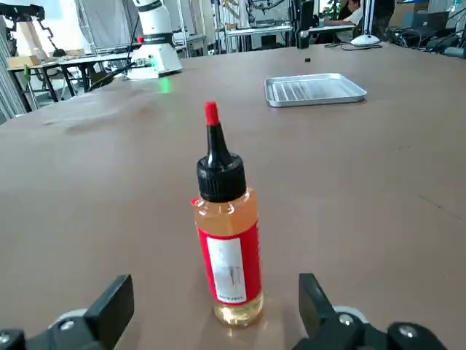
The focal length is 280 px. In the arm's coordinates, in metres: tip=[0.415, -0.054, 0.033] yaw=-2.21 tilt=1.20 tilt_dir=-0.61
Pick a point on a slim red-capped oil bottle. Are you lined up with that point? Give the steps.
Slim red-capped oil bottle: pixel (226, 205)
Going straight down, the gripper lands at: (218, 275)
Gap right in the image ≈ 0.009 m
Gap up in the image ≈ -0.004 m
Image right, in the arm's axes = (cos(yaw), sin(yaw)) = (cos(-2.21), sin(-2.21)) = (-0.597, -0.803)
Image up, in the arm's axes = (-sin(yaw), cos(yaw)) = (0.803, -0.597)
Move = gap right · image right + gap up · image up = 0.009 · (-0.597, -0.803) + (-0.004) · (0.803, -0.597) = (-0.009, -0.005) m
Goal = tip + move = (0.415, -0.054) + (-0.009, -0.005) = (0.406, -0.059) m
Length of the move = √((-0.009)² + (-0.005)²) = 0.010 m
Lined up (within 0.02 m)? 0.010 < 0.02, so yes
